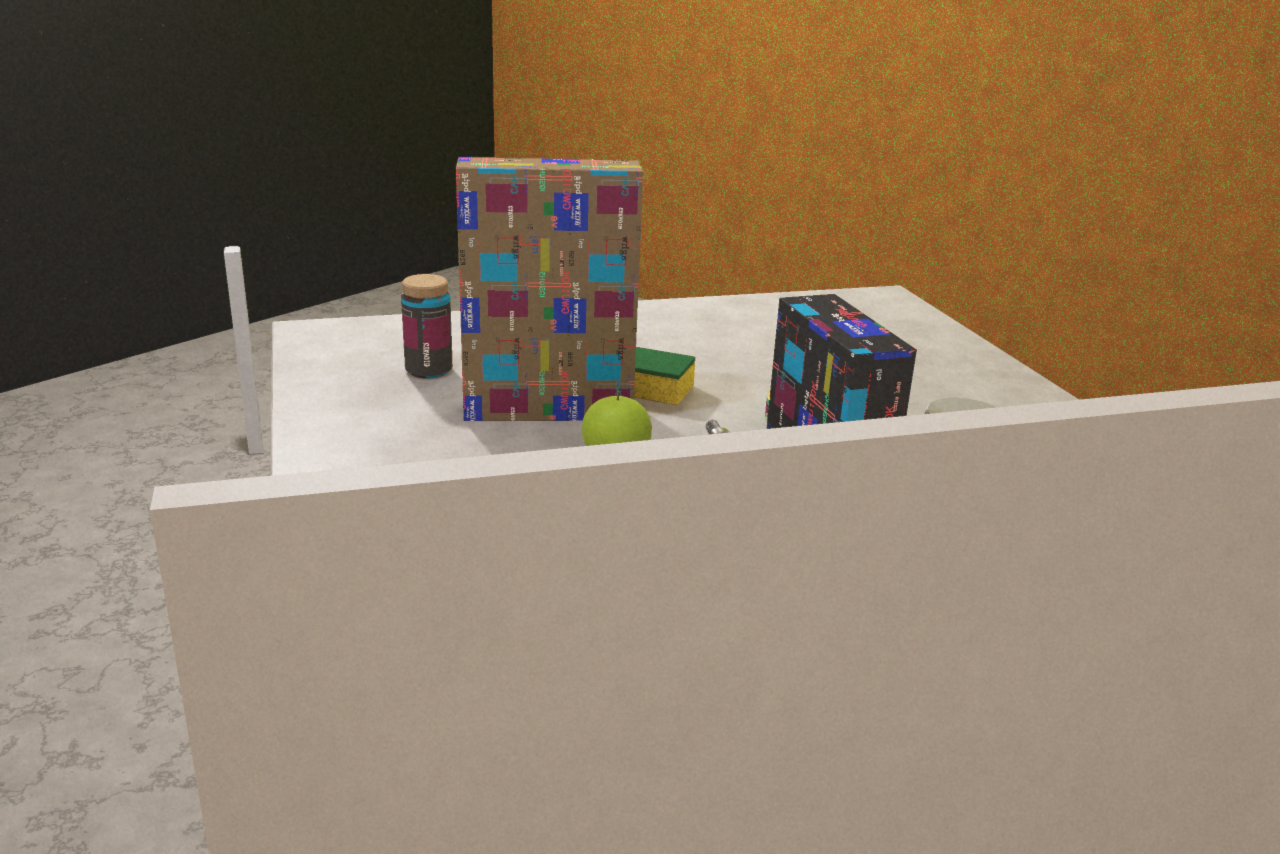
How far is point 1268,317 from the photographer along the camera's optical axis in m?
2.805

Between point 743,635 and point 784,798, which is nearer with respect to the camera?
point 743,635

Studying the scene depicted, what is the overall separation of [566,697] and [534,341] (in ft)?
2.512

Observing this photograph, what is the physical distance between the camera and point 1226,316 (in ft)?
9.403

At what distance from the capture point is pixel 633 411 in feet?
3.902

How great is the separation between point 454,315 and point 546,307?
1.360ft

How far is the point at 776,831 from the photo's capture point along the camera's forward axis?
62.6cm

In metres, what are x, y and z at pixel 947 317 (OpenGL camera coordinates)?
(0.476, 0.169, -1.710)

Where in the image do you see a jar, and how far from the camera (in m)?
(426, 326), 1.376 m

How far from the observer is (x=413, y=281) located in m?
1.377

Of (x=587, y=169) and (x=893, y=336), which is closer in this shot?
(x=893, y=336)

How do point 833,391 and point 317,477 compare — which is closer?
point 317,477

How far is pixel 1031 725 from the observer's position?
650mm

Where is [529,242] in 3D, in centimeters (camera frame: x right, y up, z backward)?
(-12.2, 20.3, -121.7)

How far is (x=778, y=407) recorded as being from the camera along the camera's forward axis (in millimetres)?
1123

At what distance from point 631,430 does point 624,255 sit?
202mm

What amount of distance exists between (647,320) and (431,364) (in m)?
0.376

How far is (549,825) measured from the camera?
0.575 meters
